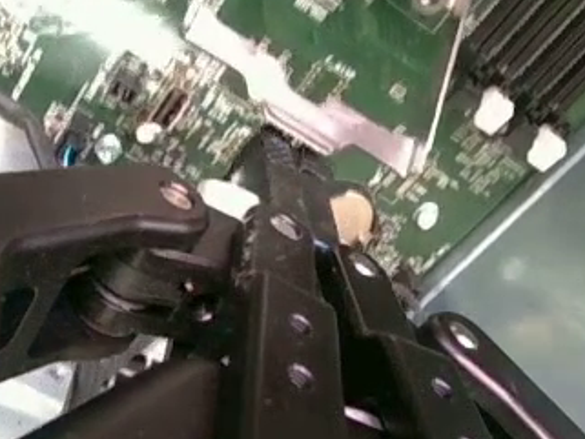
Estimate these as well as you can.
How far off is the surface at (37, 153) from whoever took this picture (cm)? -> 19 centimeters
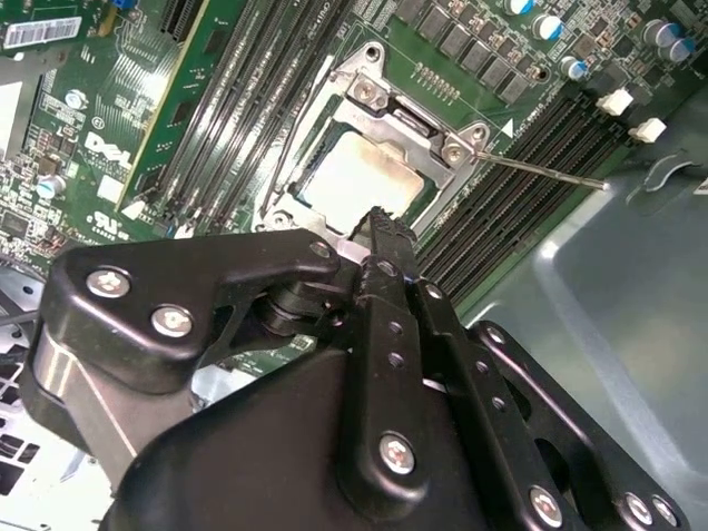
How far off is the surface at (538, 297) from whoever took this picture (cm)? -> 21 centimeters
